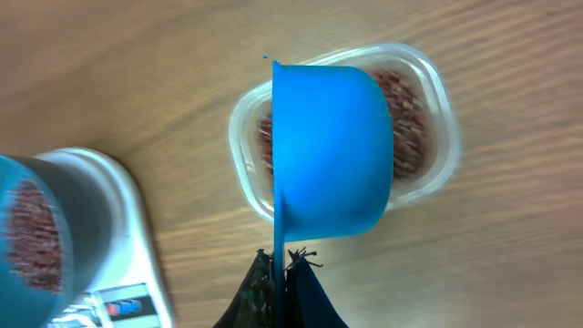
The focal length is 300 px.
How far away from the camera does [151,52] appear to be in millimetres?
321

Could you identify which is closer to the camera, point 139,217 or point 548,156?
point 548,156

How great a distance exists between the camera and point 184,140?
318mm

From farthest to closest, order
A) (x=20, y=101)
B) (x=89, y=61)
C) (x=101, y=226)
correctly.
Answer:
(x=20, y=101) > (x=89, y=61) > (x=101, y=226)

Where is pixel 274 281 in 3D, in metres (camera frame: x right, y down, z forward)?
(-0.004, 0.029, 0.073)

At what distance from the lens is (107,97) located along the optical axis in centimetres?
33.5

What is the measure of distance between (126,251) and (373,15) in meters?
0.344

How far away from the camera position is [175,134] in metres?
0.319

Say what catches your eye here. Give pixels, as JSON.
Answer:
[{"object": "blue scoop", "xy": [332, 145]}]

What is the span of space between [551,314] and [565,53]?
0.727ft

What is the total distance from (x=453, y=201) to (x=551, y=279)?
0.102 metres

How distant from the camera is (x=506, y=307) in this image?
26.0 cm

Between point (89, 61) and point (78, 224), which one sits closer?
point (78, 224)

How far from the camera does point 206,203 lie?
1.035 feet

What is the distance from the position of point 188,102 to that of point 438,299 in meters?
0.314

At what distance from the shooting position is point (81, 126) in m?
0.345

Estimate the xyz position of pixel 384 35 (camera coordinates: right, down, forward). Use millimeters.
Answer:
(88, -117, 271)

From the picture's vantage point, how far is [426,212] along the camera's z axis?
270mm
